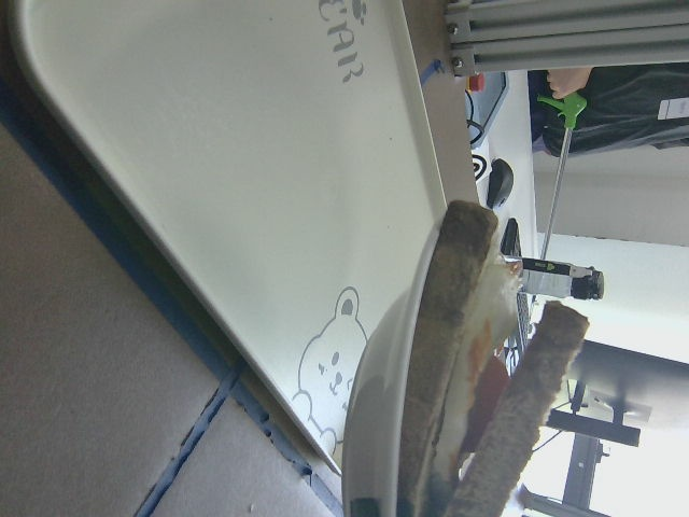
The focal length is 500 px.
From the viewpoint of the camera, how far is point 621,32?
1.359ft

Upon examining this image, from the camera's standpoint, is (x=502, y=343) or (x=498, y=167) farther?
(x=498, y=167)

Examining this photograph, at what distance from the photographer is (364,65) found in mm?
357

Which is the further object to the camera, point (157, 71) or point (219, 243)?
point (219, 243)

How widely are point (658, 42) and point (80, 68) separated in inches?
17.03

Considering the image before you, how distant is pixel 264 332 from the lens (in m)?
0.295

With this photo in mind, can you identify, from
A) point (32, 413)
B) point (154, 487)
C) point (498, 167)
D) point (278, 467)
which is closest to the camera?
point (32, 413)

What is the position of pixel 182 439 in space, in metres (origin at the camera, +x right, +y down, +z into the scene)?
(-0.082, 0.091, 0.254)

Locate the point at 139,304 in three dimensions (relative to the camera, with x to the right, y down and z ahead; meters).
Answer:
(-0.091, 0.019, 0.222)

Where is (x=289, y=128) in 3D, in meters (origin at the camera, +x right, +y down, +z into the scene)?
(-0.033, -0.078, 0.294)

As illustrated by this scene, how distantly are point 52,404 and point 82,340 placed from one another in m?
0.026

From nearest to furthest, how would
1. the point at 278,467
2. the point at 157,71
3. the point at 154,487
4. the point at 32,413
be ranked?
the point at 32,413 < the point at 157,71 < the point at 154,487 < the point at 278,467

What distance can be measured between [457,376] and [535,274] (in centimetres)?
90.0

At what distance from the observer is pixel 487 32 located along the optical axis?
0.462 meters

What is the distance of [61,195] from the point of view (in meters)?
0.187

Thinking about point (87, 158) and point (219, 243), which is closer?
point (87, 158)

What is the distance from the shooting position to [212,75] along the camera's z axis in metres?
0.240

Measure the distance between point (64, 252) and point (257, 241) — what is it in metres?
0.108

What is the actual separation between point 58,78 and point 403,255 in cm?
31.8

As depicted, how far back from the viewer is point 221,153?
25.1cm

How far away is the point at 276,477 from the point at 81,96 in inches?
9.97

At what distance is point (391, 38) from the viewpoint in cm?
38.4

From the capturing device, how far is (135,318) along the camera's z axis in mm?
221
